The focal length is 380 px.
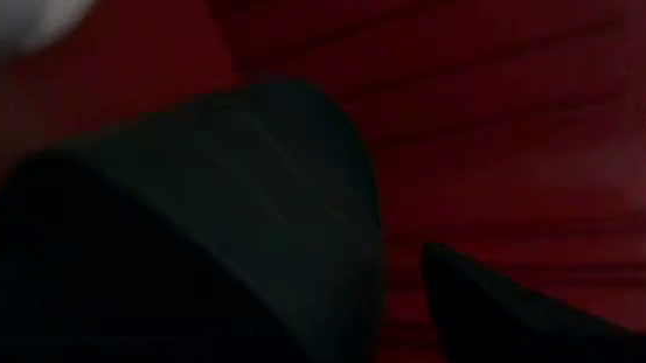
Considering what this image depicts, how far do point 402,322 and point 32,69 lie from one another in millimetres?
161

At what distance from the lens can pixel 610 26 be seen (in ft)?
0.569

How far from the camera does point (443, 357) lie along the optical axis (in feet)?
0.434

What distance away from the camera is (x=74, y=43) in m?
0.141

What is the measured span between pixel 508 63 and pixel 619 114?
0.187 ft

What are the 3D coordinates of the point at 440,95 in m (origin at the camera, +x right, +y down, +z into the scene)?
(0.062, -0.046, 0.200)

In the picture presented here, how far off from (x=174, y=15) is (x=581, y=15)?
0.627ft

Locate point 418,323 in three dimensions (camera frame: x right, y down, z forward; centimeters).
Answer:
(3.8, 5.6, 14.7)

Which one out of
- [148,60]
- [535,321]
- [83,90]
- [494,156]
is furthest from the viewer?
[494,156]

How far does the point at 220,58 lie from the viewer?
20.5cm

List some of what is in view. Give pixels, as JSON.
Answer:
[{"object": "black slide", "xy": [243, 215]}]

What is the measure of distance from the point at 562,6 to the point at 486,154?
75mm

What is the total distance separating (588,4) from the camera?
0.171m

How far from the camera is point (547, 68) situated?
0.603 ft

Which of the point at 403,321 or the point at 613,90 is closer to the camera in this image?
the point at 403,321

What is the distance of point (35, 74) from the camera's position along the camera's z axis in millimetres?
127

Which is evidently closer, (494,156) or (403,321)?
(403,321)

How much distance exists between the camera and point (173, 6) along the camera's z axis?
185 millimetres
